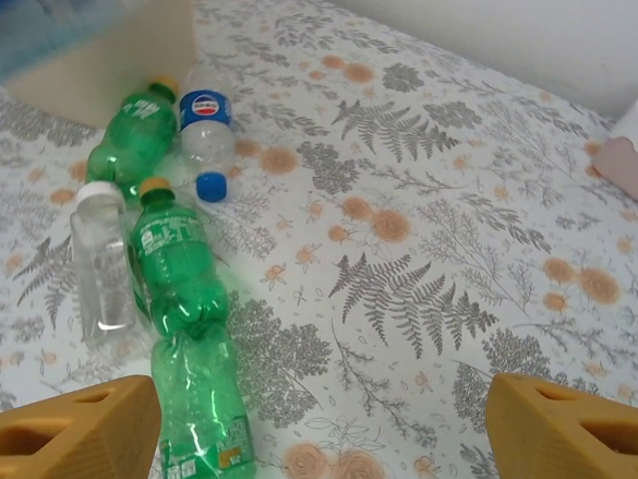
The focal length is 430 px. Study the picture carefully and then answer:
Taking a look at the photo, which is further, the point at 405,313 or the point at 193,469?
the point at 405,313

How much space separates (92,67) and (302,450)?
40.8 cm

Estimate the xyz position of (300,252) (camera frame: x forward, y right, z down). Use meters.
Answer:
(0.425, -0.018, 0.013)

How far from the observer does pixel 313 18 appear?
0.650 meters

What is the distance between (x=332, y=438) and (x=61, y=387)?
220mm

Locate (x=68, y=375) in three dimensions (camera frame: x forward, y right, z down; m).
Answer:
(0.347, -0.204, 0.111)

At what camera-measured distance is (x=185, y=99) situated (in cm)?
45.1

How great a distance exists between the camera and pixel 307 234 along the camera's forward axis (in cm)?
43.7

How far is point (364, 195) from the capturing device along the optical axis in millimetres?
469

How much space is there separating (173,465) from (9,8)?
26.1cm

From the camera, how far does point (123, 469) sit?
8.0cm

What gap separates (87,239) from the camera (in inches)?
13.67

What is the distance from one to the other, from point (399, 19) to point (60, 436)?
747mm

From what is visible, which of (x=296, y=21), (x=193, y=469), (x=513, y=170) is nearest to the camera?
(x=193, y=469)

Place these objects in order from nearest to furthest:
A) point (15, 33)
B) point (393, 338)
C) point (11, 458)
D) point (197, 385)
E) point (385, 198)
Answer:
point (11, 458) → point (15, 33) → point (197, 385) → point (393, 338) → point (385, 198)

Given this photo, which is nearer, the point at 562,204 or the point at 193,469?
the point at 193,469

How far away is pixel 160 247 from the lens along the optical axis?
35.0cm

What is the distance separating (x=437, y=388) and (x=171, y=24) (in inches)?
18.56

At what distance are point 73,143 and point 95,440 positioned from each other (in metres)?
0.498

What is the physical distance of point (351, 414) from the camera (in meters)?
0.346

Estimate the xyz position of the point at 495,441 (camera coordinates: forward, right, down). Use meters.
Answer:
(0.092, 0.038, 0.044)

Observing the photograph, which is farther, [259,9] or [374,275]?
[259,9]

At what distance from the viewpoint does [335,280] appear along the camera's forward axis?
41.1 cm
